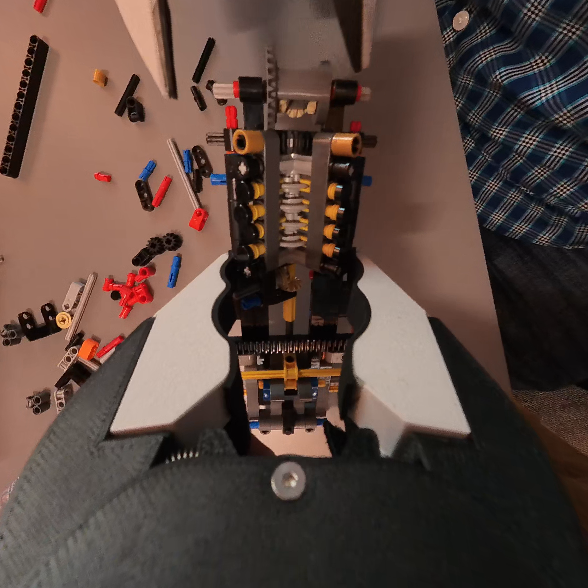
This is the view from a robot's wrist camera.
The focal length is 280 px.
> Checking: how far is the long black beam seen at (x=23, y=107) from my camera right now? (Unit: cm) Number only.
20.1
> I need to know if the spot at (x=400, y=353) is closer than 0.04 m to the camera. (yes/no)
no
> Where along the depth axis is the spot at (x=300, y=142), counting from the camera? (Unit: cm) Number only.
10.6
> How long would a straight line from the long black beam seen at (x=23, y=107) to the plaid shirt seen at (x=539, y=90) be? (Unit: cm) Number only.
34.1
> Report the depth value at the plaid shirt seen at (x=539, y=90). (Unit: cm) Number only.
15.7
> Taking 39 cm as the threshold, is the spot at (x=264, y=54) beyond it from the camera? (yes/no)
no
